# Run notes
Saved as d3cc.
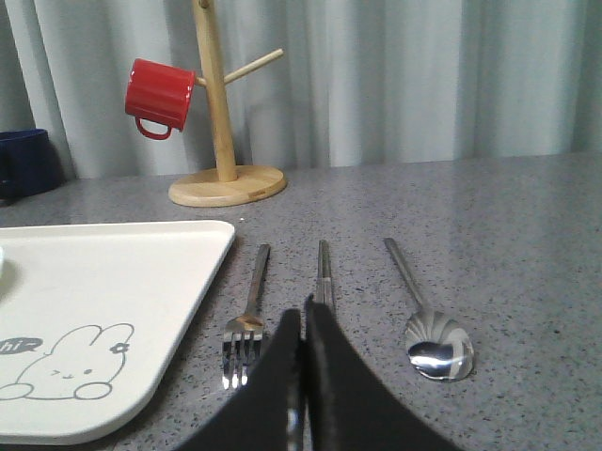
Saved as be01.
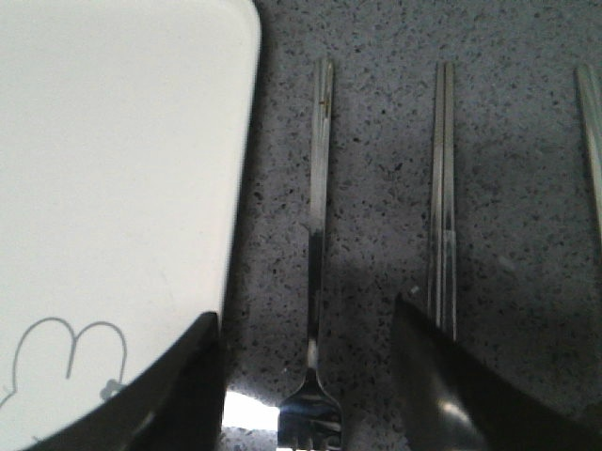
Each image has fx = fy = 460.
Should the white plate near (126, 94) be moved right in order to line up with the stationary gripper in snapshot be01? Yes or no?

yes

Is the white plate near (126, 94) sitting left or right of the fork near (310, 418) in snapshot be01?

left

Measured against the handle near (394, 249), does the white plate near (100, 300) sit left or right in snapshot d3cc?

left

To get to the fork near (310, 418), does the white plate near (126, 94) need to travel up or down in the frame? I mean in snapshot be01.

down

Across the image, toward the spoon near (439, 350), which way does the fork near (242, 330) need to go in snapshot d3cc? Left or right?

right

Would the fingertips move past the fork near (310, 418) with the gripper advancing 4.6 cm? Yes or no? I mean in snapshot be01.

yes

